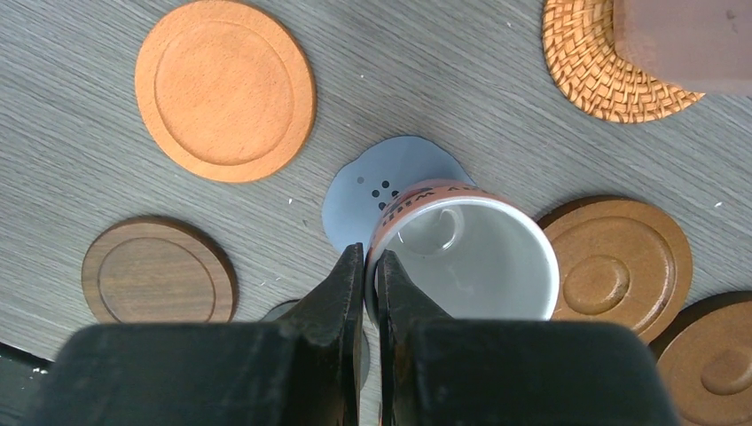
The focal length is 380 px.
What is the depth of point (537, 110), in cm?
20.5
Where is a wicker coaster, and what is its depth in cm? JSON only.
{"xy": [612, 90], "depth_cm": 19.7}
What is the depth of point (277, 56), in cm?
18.9
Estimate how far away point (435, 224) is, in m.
0.200
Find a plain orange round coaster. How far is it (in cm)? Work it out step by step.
Position in the image: (225, 86)
Edge pixels: (164, 151), (285, 30)
Size in pixels = √((285 − 164)² + (151 − 30)²) = 171 px
Real size ≈ 8.9 cm
Depth = focal length × real size / size in pixels = 380 × 8.9 / 171 = 19.8 cm
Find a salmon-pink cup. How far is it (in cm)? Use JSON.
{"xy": [473, 250], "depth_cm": 18.3}
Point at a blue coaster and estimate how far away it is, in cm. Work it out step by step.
Position in the image: (405, 160)
Edge pixels: (324, 226), (445, 152)
Size in pixels = √((445 − 324)² + (226 − 152)²) = 142 px
Real size ≈ 8.0 cm
Depth = focal length × real size / size in pixels = 380 × 8.0 / 142 = 21.4 cm
